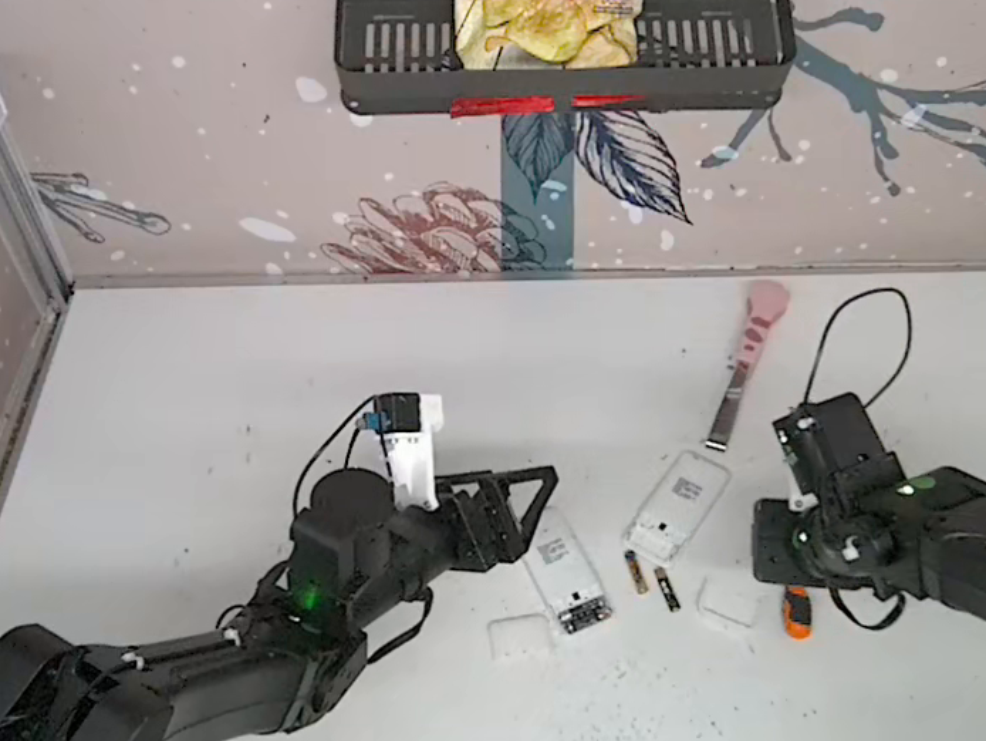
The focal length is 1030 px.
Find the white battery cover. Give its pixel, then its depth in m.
(524, 635), 0.939 m
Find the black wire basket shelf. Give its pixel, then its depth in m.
(721, 32), 0.965 m
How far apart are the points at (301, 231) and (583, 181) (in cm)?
33.9
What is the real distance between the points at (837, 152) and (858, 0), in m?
0.18
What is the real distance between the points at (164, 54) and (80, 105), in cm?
11.6
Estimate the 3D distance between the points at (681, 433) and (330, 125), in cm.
50.3
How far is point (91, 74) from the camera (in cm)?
108.1
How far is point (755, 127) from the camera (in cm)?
113.8
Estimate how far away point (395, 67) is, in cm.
94.9
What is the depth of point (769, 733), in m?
0.88
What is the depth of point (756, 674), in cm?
92.2
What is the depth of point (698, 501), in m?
1.02
